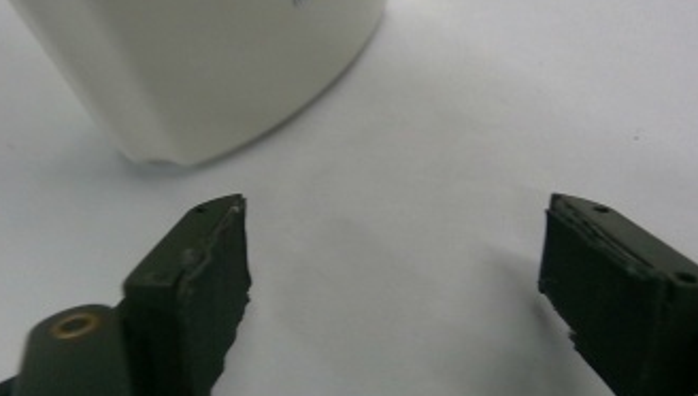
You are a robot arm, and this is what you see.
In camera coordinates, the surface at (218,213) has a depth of 8.6 cm.
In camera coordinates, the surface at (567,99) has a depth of 14.0 cm.
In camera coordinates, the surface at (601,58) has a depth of 14.6 cm.
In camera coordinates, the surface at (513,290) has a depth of 11.4 cm.
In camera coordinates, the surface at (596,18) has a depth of 15.4 cm.
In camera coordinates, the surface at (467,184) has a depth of 12.9 cm.
